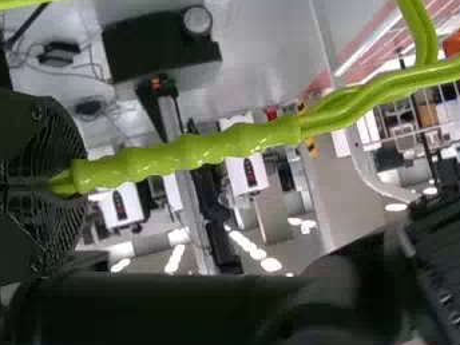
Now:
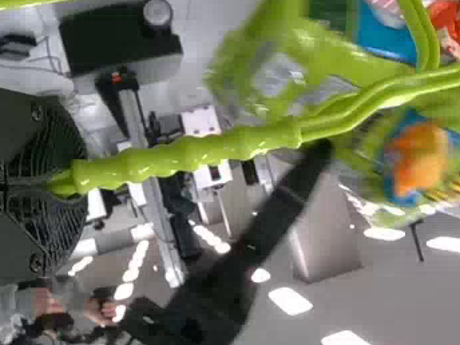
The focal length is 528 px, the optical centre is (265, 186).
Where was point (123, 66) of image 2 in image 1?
[163, 73]
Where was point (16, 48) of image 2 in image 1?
[60, 55]
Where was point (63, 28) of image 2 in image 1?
[105, 36]
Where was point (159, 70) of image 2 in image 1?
[199, 77]
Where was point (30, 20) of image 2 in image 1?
[73, 28]
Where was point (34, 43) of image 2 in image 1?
[77, 50]
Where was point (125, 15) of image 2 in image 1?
[166, 23]
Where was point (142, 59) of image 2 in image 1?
[181, 66]
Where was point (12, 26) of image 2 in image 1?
[56, 33]
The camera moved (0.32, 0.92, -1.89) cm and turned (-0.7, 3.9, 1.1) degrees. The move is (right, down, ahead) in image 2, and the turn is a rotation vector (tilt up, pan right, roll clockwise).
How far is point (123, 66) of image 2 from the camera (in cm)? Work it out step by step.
Match in image 1: (163, 73)
Lens distortion: small
With the camera's turn undone = (163, 73) rotated by (0.7, -3.9, -1.1) degrees = (123, 67)
Parallax in y = 67 - 66 = 1 px, too small to triangulate
Estimated depth ~ 273.8 cm
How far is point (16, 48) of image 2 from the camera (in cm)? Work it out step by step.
Match in image 1: (60, 55)
Lens distortion: small
With the camera's turn undone = (60, 55) rotated by (0.7, -3.9, -1.1) degrees = (14, 49)
Parallax in x = 14 - 16 = -2 px, too small to triangulate
Estimated depth ~ 288.3 cm
